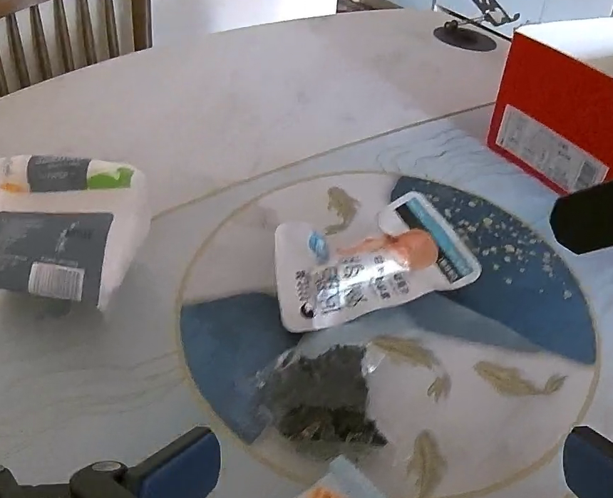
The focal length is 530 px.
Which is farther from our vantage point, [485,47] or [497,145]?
[485,47]

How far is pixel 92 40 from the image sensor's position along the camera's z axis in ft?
3.478

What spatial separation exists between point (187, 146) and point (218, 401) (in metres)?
0.232

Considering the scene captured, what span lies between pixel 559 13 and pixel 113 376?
92.21 inches

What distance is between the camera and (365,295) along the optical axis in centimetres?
29.2

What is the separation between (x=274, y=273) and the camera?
314mm

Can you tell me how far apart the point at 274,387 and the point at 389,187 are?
0.199 meters

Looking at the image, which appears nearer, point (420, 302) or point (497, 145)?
point (420, 302)

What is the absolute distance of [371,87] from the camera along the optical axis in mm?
502

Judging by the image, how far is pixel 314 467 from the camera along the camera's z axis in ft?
0.738

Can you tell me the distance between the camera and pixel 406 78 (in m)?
0.521

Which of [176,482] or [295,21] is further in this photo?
[295,21]

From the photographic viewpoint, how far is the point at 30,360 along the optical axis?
0.870 ft

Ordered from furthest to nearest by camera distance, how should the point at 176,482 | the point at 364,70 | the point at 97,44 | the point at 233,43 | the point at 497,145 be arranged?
the point at 97,44, the point at 233,43, the point at 364,70, the point at 497,145, the point at 176,482

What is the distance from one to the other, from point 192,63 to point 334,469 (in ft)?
1.484

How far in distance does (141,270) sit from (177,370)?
0.079m

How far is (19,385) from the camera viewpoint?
25.3 cm

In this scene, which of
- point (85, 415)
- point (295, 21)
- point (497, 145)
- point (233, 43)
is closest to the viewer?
point (85, 415)

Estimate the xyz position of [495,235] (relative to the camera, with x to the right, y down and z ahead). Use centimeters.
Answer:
(12.6, -1.0, 34.4)

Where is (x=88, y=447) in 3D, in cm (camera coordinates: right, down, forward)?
(-10.8, 9.1, 23.0)

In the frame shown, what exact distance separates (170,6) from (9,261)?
107.4 centimetres

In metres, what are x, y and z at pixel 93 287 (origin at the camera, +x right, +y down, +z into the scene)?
(-0.110, 0.017, 0.259)

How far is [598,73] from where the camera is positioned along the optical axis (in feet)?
1.035
